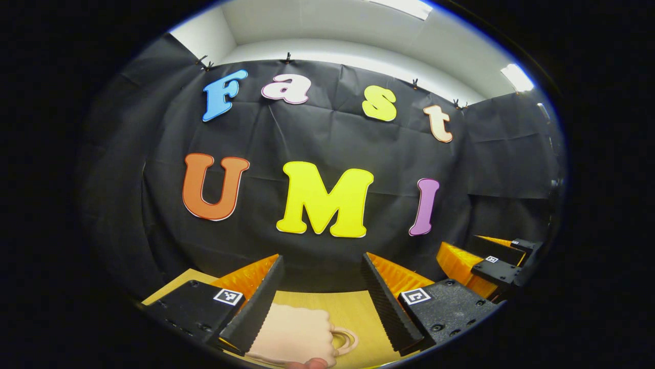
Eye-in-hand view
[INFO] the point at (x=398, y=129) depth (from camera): 27.5 inches
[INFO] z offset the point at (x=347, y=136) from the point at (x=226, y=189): 4.0 inches
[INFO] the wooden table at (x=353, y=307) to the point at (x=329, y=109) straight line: 37.7 inches
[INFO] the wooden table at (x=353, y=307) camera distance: 19.2 inches
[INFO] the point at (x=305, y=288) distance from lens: 22.2 inches
